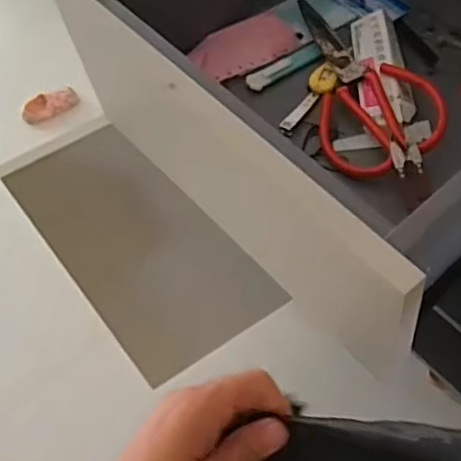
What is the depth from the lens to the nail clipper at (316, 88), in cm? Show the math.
Opposite edges: (334, 67), (278, 126)
Actual span across the line of sight ≈ 7.6 cm
Span in pixels = √((334 - 278)² + (126 - 67)²) = 81 px
Focal length ≈ 640 px
Depth = focal length × actual span / span in pixels = 640 × 7.6 / 81 = 60.0 cm
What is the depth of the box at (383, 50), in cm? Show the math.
Opposite edges: (375, 10), (404, 123)
Actual span across the line of sight ≈ 10.9 cm
Span in pixels = √((404 - 375)² + (123 - 10)²) = 117 px
Depth = focal length × actual span / span in pixels = 640 × 10.9 / 117 = 59.6 cm
